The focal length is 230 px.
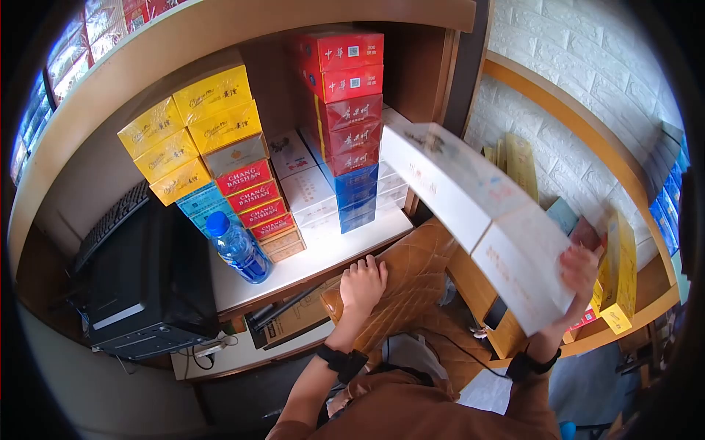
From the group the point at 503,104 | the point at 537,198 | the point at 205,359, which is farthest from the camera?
the point at 205,359

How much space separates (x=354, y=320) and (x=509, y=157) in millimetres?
528

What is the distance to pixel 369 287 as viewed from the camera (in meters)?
0.390

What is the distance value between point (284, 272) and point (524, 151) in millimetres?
691

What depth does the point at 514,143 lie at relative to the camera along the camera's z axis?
0.478 meters

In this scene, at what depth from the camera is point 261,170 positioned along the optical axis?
31.0cm

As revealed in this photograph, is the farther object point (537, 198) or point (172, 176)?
point (537, 198)

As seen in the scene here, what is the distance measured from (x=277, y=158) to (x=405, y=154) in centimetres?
34.9

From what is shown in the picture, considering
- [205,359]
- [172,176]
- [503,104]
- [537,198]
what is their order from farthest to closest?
[205,359], [503,104], [537,198], [172,176]

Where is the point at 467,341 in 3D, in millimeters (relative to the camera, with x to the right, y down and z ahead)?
(488, 504, 771)

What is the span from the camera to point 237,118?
22.5 cm

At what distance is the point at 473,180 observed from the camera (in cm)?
19.6

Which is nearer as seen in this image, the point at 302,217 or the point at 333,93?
the point at 333,93

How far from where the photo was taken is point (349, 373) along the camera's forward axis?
0.340 meters

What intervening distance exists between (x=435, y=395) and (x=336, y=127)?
1.564 ft

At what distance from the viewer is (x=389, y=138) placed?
0.264 metres

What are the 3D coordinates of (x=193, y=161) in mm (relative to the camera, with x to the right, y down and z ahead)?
(-207, -81, 233)

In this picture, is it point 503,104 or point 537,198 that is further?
point 503,104

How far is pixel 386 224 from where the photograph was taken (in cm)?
57.4

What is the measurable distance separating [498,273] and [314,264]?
417 millimetres

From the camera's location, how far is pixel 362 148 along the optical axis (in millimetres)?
362

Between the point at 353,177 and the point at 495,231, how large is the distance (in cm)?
28.8

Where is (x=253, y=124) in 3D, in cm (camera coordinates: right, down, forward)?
(-12.3, -12.3, 24.2)
